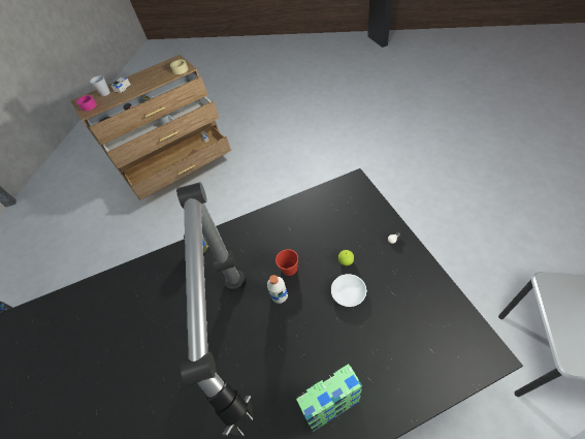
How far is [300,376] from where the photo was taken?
44.23 inches

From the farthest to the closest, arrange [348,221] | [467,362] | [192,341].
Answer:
[348,221]
[467,362]
[192,341]

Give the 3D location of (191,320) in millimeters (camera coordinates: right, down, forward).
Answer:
(-252, 253, 870)

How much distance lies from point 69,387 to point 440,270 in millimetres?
1373

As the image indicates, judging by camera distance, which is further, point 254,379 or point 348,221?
point 348,221

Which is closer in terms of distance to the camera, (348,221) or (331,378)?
(331,378)

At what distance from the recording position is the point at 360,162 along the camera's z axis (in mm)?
2683

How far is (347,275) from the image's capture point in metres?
1.295

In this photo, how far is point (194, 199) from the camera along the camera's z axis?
97.5cm

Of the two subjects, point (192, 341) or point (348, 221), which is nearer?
point (192, 341)

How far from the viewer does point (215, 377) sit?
0.852 meters

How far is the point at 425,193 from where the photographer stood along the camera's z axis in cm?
241.7

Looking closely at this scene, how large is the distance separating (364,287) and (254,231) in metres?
0.534

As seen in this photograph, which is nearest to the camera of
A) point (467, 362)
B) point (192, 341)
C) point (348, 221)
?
point (192, 341)

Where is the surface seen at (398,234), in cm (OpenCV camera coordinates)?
(43.0, 6.3, 137.8)

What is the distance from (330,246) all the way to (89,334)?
97.4cm

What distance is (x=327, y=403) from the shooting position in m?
0.873

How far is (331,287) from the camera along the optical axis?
1.271 meters

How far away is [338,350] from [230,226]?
70.6cm

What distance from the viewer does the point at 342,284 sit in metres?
1.295

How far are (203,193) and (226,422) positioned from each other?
0.599 meters

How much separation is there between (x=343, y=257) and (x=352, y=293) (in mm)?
139

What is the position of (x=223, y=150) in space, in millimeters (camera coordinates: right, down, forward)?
(-528, -530, 2661)
